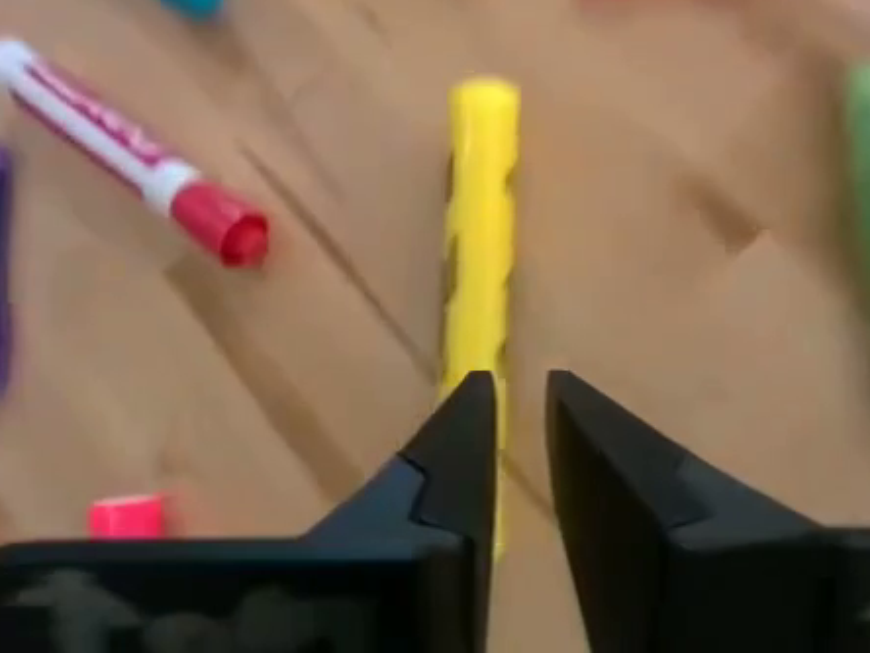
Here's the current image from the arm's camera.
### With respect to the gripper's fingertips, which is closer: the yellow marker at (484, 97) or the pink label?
yellow marker

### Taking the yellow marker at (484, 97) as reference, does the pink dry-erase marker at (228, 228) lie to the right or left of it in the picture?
left

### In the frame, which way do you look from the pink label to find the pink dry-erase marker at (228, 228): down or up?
down

